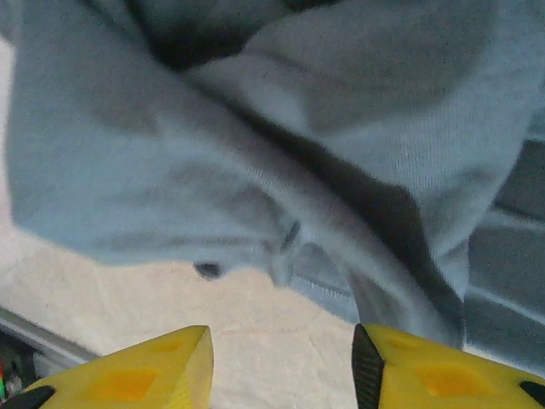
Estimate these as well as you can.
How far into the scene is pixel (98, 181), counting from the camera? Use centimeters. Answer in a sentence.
The camera is separated from pixel (98, 181) by 10.5 cm.
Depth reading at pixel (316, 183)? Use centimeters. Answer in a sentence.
By my estimate, pixel (316, 183) is 9.9 cm from the camera.
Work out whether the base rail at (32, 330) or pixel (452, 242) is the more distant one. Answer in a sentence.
Of the base rail at (32, 330) and pixel (452, 242), the more distant from the viewpoint is the base rail at (32, 330).
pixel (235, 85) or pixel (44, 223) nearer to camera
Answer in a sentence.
Of pixel (44, 223) and pixel (235, 85), the one nearer the lens is pixel (235, 85).
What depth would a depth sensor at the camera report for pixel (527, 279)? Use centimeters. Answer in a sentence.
The depth of pixel (527, 279) is 12.4 cm.
